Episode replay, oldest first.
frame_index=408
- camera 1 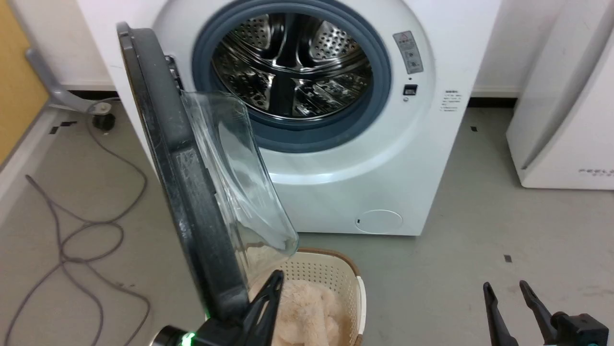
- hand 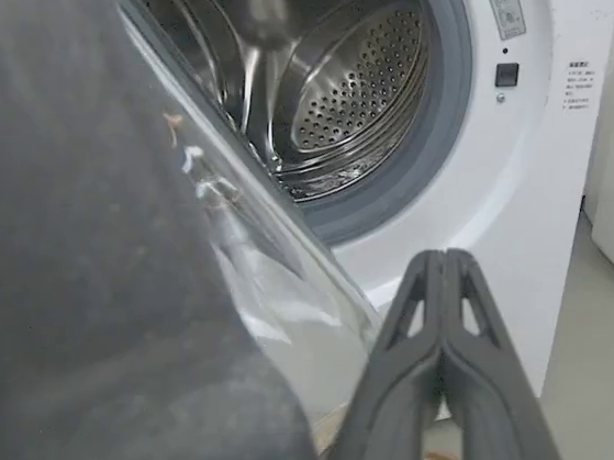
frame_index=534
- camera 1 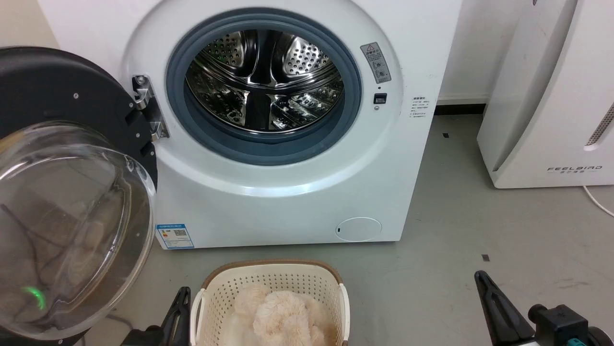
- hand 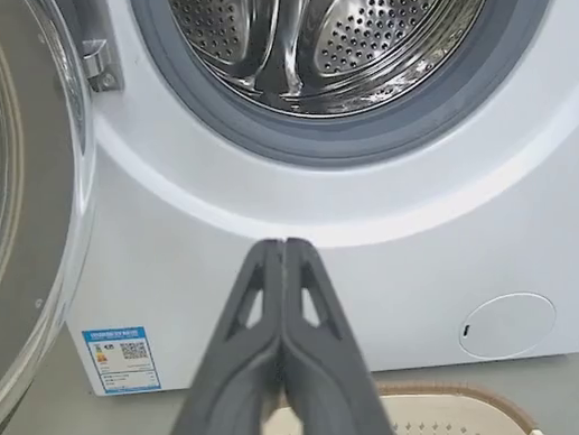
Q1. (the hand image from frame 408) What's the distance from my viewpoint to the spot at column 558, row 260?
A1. 56.9 centimetres.

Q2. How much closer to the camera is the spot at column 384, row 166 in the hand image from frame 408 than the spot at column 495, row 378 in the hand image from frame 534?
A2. 14.9 centimetres.

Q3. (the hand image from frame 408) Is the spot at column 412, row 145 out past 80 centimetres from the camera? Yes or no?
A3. No.

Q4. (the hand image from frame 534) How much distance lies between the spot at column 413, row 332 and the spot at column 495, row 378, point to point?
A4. 14.9 centimetres.

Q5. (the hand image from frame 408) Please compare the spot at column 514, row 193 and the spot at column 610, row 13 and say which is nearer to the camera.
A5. The spot at column 610, row 13.

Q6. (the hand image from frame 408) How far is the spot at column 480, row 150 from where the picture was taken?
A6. 51.1 centimetres.

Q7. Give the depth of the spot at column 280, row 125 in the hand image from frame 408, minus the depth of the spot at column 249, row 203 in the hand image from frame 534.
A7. 32.6 centimetres.

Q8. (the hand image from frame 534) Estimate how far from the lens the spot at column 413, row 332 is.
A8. 63.5 centimetres.

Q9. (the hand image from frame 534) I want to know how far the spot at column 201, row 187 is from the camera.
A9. 52.5 centimetres.

